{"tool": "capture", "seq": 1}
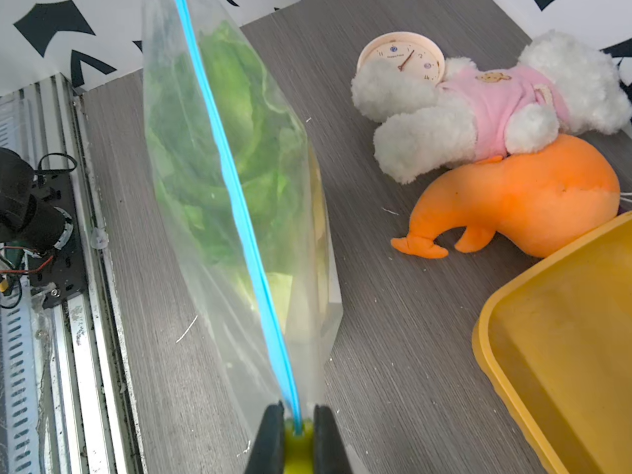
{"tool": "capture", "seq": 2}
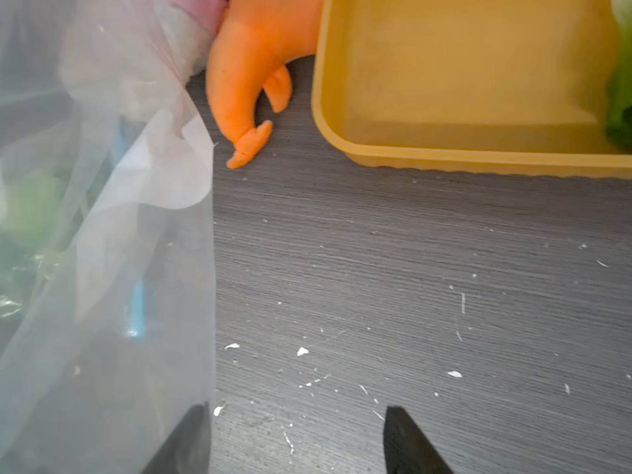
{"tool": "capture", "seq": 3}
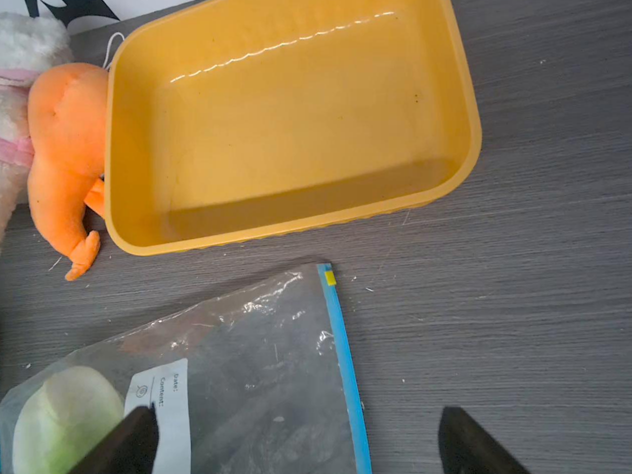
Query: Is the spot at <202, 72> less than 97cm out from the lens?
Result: Yes.
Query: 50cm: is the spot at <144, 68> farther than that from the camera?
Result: No.
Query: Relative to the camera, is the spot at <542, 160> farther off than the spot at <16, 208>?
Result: No.
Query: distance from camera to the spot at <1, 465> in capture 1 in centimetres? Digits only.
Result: 37.0
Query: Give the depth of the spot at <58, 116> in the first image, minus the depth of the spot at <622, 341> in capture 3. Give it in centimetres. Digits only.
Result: 27.1
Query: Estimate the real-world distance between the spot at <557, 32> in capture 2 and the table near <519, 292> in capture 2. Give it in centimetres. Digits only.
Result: 22.2
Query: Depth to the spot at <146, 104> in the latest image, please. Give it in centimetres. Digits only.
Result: 38.8
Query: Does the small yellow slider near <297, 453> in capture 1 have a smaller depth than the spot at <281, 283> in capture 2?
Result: Yes.
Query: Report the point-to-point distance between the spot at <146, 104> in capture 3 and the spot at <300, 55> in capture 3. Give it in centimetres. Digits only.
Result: 18.8
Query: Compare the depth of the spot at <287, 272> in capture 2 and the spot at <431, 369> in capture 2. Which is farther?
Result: spot at <287, 272> in capture 2
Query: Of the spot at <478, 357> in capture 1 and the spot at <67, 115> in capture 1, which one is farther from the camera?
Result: spot at <67, 115> in capture 1
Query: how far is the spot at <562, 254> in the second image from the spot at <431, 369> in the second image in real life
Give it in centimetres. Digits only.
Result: 14.1
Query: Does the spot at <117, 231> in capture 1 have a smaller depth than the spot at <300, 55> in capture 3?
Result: No.
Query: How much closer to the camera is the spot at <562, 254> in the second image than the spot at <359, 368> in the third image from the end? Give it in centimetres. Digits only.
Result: 9.3
